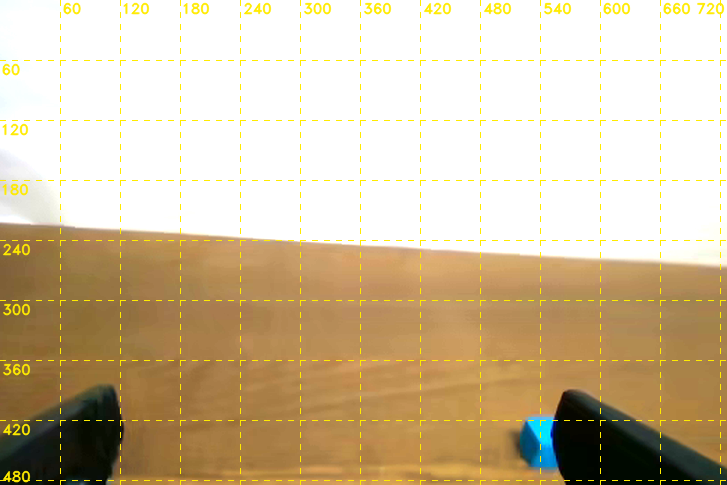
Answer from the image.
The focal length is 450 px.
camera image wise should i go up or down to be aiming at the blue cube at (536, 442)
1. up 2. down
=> 2
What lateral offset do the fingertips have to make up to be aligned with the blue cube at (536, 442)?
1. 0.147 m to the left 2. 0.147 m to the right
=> 2
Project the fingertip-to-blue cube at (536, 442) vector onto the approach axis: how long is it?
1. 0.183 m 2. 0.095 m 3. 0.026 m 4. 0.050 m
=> 1
